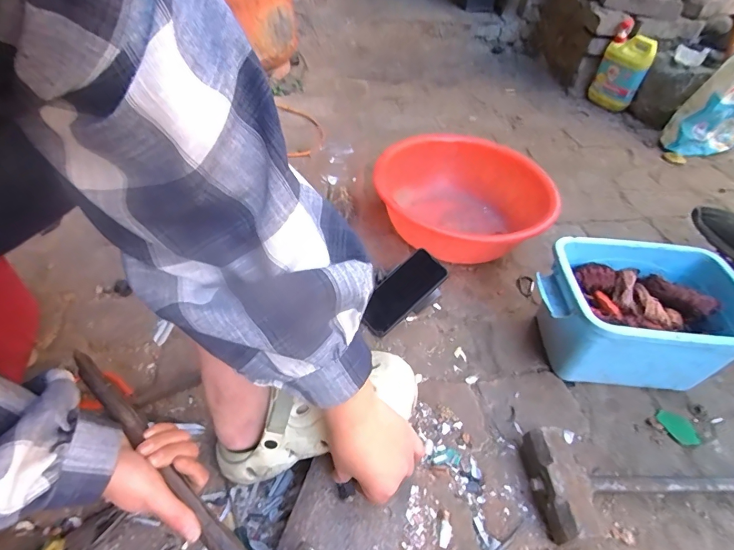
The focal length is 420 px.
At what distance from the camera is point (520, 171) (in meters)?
0.895

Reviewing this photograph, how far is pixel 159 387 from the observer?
23.69 inches

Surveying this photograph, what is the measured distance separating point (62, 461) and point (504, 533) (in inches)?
18.58

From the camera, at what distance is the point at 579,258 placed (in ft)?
2.319

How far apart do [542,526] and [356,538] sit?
0.237 m

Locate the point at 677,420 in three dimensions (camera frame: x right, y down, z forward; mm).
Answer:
(452, 213, 628)

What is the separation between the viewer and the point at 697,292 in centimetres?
63.2

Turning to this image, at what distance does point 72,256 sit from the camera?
76.3 cm

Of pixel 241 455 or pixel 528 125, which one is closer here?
pixel 241 455

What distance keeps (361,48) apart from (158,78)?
1.637 m

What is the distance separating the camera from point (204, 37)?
25.1 centimetres

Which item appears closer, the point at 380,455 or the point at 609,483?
the point at 380,455

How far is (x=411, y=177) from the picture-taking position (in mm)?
912

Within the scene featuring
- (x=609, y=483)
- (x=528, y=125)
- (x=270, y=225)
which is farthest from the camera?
(x=528, y=125)

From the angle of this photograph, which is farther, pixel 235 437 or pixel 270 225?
pixel 235 437

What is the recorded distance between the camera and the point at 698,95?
115.8 centimetres

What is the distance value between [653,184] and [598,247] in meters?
0.573

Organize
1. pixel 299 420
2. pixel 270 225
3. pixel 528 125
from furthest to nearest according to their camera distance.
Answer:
1. pixel 528 125
2. pixel 299 420
3. pixel 270 225

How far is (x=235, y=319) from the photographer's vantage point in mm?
319

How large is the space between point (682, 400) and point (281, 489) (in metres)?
0.602

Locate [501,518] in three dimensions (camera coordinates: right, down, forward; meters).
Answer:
(0.162, 0.296, 0.516)

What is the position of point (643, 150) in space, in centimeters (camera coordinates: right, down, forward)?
(78.4, -35.5, 121.9)

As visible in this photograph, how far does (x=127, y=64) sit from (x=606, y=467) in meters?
0.684
